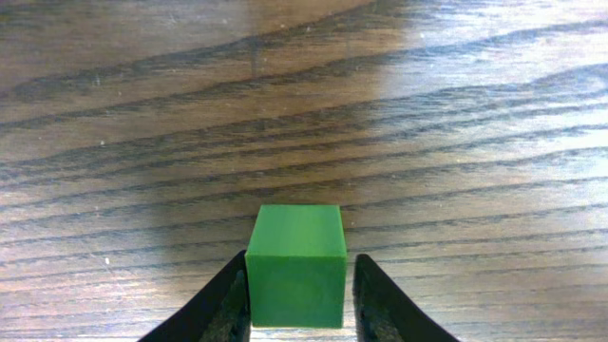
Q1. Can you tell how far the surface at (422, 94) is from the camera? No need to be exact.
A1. The surface at (422, 94) sits about 0.09 m away.

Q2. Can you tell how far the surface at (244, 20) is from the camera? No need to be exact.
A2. The surface at (244, 20) sits about 0.08 m away.

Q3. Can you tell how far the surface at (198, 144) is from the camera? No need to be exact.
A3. The surface at (198, 144) sits about 0.09 m away.

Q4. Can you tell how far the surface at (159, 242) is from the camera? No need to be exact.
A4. The surface at (159, 242) sits about 0.11 m away.

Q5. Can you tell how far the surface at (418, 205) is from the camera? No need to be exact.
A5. The surface at (418, 205) sits about 0.10 m away.

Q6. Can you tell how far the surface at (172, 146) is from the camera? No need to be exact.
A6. The surface at (172, 146) sits about 0.10 m away.

